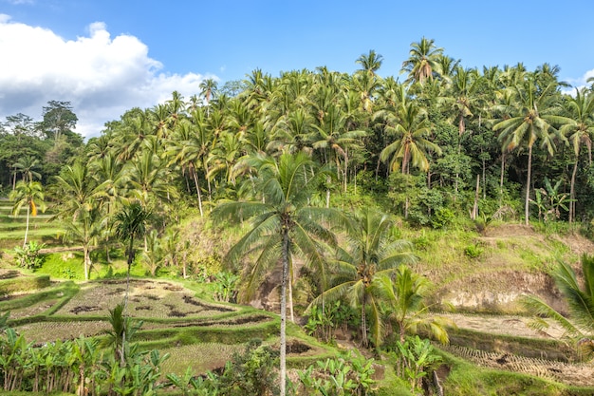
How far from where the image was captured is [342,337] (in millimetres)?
21828

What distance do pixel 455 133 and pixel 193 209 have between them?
29.4 m

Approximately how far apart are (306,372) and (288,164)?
809 cm

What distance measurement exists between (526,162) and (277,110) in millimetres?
25502

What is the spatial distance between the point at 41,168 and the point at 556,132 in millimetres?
71287

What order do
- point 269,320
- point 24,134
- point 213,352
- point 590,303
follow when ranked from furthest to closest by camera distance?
1. point 24,134
2. point 269,320
3. point 213,352
4. point 590,303

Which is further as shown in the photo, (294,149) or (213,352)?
(294,149)

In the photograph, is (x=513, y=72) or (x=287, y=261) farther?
(x=513, y=72)

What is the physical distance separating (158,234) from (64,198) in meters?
14.9

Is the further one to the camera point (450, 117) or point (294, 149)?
point (450, 117)

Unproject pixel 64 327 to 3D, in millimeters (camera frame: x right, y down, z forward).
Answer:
(-12079, 6719, 17625)

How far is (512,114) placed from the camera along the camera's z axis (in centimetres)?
3034

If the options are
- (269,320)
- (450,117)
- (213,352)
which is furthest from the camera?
(450,117)

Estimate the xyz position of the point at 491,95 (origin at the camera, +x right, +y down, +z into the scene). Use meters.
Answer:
(20.74, -10.95, 36.19)

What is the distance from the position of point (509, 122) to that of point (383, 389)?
79.3 feet

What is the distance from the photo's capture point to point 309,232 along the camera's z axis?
13.2m

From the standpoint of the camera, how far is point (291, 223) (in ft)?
41.4

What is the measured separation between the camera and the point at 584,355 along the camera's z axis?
37.1 ft

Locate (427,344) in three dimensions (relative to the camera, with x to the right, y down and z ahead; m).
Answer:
(6.20, 6.95, 16.09)

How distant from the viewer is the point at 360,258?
19047 mm

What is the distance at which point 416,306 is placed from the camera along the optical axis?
16.6 metres

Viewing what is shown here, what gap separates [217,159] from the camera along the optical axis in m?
34.2

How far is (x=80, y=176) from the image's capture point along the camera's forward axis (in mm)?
31859
